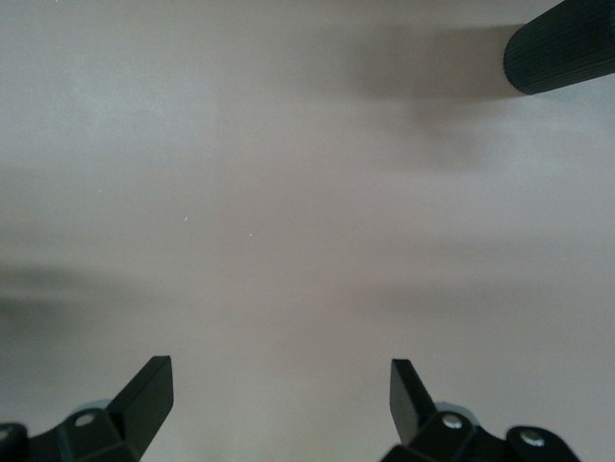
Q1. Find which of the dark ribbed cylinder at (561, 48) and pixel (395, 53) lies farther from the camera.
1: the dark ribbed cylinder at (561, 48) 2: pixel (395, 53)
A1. 2

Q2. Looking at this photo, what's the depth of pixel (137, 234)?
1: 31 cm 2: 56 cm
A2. 2

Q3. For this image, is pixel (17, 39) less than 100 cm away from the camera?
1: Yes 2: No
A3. 1

